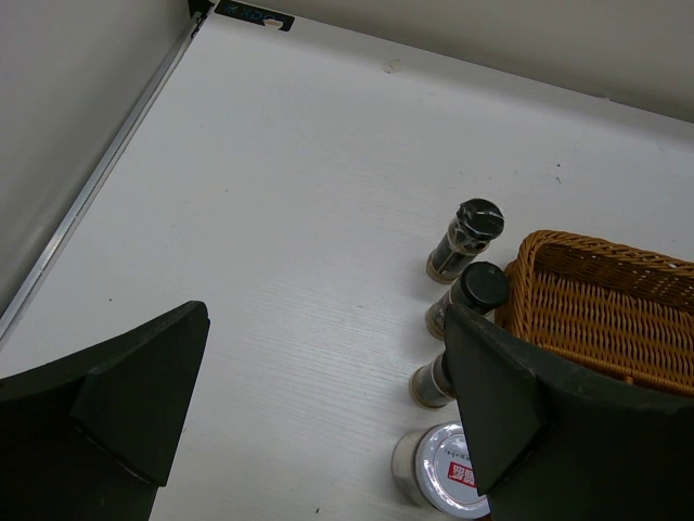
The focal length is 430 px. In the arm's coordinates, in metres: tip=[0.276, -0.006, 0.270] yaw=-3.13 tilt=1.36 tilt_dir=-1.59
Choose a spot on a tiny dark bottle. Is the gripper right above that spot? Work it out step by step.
Tiny dark bottle: at (475, 227)
Where the gripper would land: (294, 414)
Error right in the image ~ 0.139 m
Error up in the image ~ 0.138 m
Image right, in the arm's axes = (cos(yaw), sin(yaw)) = (cos(-3.13), sin(-3.13)) = (-1.000, -0.012)
Image up, in the arm's axes = (-sin(yaw), cos(yaw)) = (0.012, -1.000)
Move = error right * image right + error up * image up = 0.139 * (-1.000, -0.012) + 0.138 * (0.012, -1.000) = (-0.137, -0.140) m
Target = tip + move = (0.276, -0.006) + (-0.137, -0.140) = (0.139, -0.146) m
Distance to move = sqrt((-0.137)**2 + (-0.140)**2) = 0.196 m
Lined up (within 0.02 m)? 0.196 >= 0.02, so no
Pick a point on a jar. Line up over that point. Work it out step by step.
Jar: at (429, 464)
Where the gripper would land: (294, 414)
Error right in the image ~ 0.089 m
Error up in the image ~ -0.042 m
Image right, in the arm's axes = (cos(yaw), sin(yaw)) = (cos(-3.13), sin(-3.13)) = (-1.000, -0.012)
Image up, in the arm's axes = (-sin(yaw), cos(yaw)) = (0.012, -1.000)
Move = error right * image right + error up * image up = 0.089 * (-1.000, -0.012) + (-0.042) * (0.012, -1.000) = (-0.090, 0.041) m
Target = tip + move = (0.276, -0.006) + (-0.090, 0.041) = (0.186, 0.035) m
Distance to move = sqrt((-0.090)**2 + 0.041**2) = 0.099 m
Already lined up (within 0.02 m)? 0.099 >= 0.02, so no
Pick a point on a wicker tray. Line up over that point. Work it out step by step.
Wicker tray: at (599, 303)
Where the gripper would land: (294, 414)
Error right in the image ~ 0.314 m
Error up in the image ~ 0.116 m
Image right, in the arm's axes = (cos(yaw), sin(yaw)) = (cos(-3.13), sin(-3.13)) = (-1.000, -0.012)
Image up, in the arm's axes = (-sin(yaw), cos(yaw)) = (0.012, -1.000)
Move = error right * image right + error up * image up = 0.314 * (-1.000, -0.012) + 0.116 * (0.012, -1.000) = (-0.313, -0.120) m
Target = tip + move = (0.276, -0.006) + (-0.313, -0.120) = (-0.037, -0.126) m
Distance to move = sqrt((-0.313)**2 + (-0.120)**2) = 0.335 m
Already lined up (within 0.02 m)? 0.335 >= 0.02, so no
